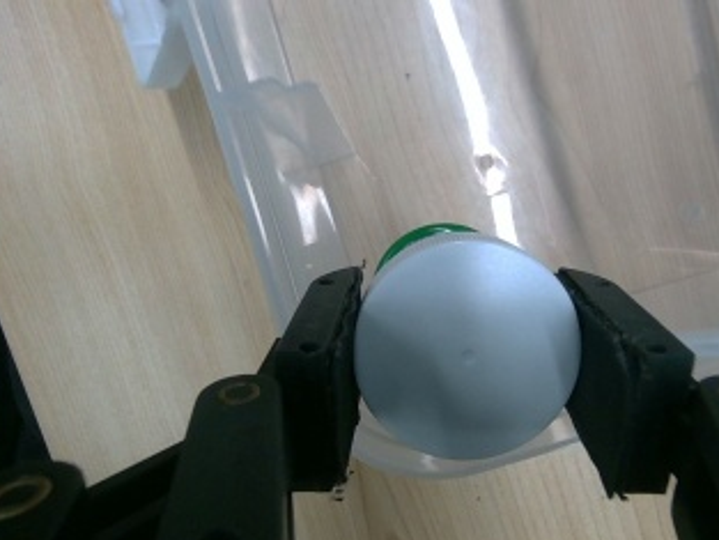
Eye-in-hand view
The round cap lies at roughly 0.08 metres from the camera.
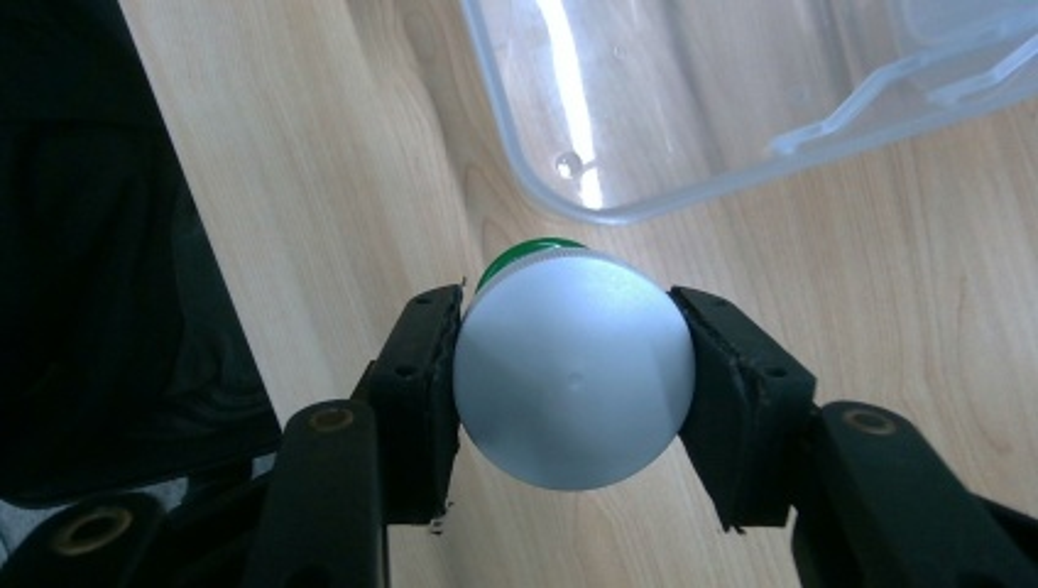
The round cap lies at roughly 0.08 metres from the camera.
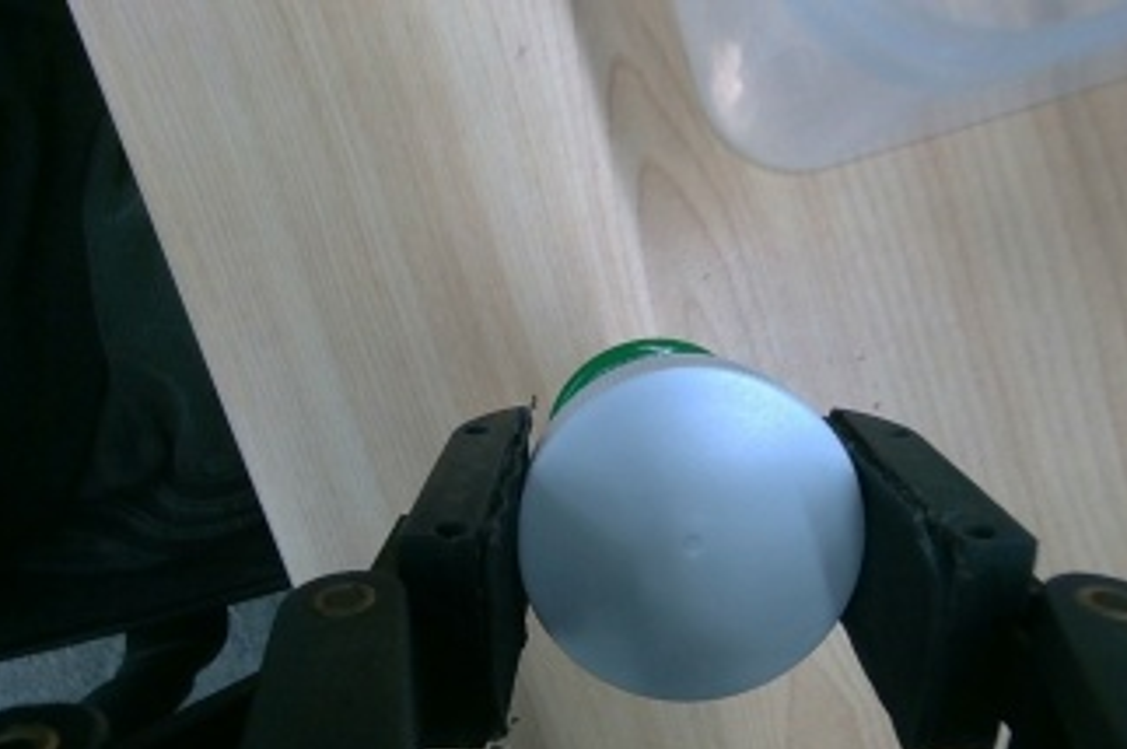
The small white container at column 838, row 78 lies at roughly 0.21 metres from the camera.
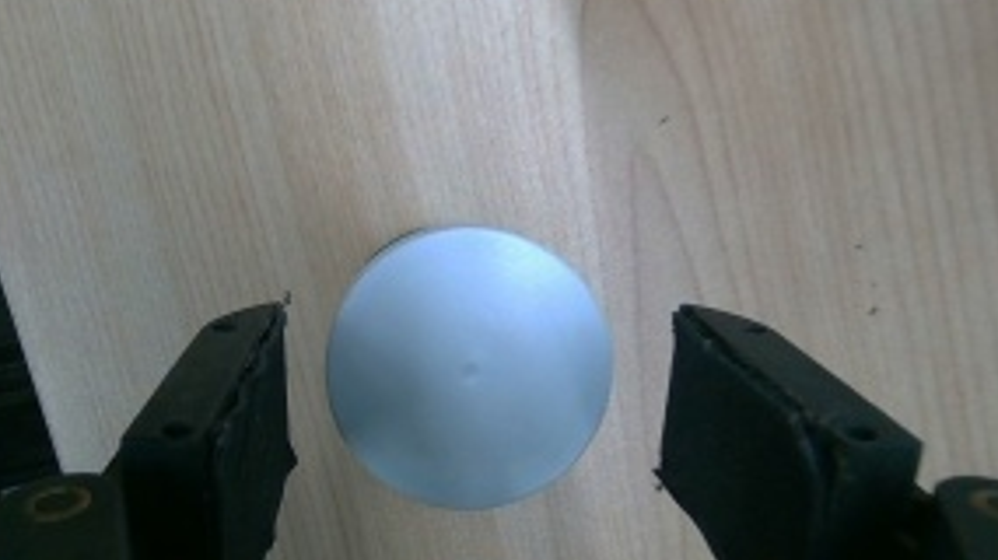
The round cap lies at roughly 0.11 metres from the camera.
